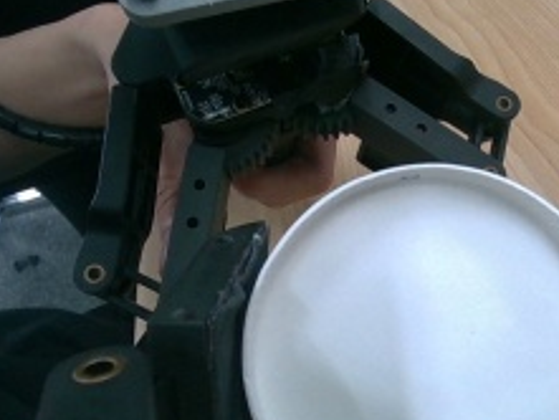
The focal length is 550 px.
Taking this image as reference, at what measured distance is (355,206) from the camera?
77 mm

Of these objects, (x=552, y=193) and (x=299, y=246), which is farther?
(x=552, y=193)

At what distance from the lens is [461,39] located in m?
0.35

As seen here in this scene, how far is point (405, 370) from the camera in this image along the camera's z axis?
0.239ft

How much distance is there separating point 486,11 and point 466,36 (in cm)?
3.3

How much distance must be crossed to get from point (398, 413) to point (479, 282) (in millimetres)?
21

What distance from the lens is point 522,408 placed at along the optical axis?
69 millimetres

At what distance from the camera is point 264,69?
0.15 m

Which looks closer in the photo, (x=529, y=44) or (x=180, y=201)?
(x=180, y=201)

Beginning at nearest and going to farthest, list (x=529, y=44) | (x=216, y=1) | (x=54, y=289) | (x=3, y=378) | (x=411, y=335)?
(x=411, y=335)
(x=216, y=1)
(x=3, y=378)
(x=529, y=44)
(x=54, y=289)

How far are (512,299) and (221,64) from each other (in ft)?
0.31

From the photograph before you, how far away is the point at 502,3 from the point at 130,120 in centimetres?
31.7

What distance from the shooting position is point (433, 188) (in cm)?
7.6

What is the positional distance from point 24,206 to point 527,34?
1.36 meters

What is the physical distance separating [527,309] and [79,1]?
416 millimetres

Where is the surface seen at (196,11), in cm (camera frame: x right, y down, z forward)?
(-1.6, -4.0, 11.5)

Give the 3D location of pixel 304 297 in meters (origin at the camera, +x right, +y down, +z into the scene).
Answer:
(0.004, 0.012, 0.078)

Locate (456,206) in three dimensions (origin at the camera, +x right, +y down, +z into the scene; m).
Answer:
(0.025, -0.001, 0.075)

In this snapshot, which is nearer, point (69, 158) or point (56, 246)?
point (69, 158)

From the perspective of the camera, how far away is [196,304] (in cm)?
7.3

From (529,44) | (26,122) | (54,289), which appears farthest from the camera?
(54,289)

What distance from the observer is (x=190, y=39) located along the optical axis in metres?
0.14

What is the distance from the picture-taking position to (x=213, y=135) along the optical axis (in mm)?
150
